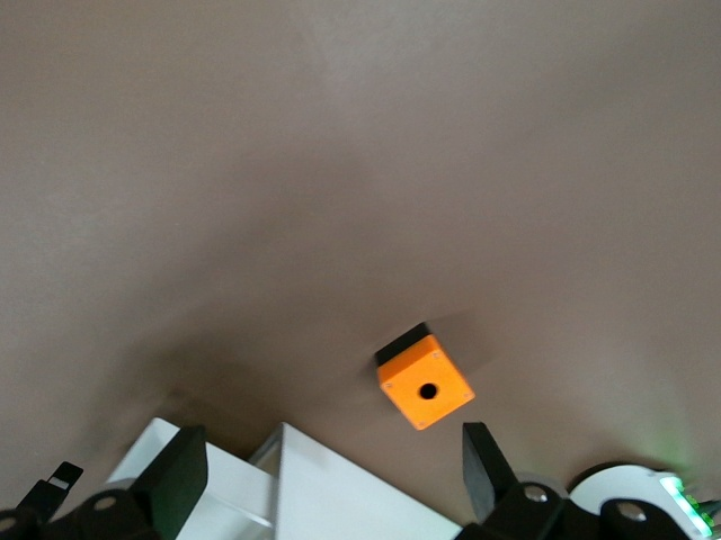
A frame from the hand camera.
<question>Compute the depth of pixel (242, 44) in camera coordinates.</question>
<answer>38.6cm or so.</answer>
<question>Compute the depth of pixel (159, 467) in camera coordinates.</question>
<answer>11.7cm or so.</answer>
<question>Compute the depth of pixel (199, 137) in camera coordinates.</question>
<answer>41.1cm or so.</answer>
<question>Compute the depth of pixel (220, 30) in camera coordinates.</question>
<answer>38.1cm or so.</answer>
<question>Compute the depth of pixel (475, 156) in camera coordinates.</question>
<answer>44.0cm or so.</answer>
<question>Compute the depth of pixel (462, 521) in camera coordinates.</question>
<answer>62.2cm or so.</answer>
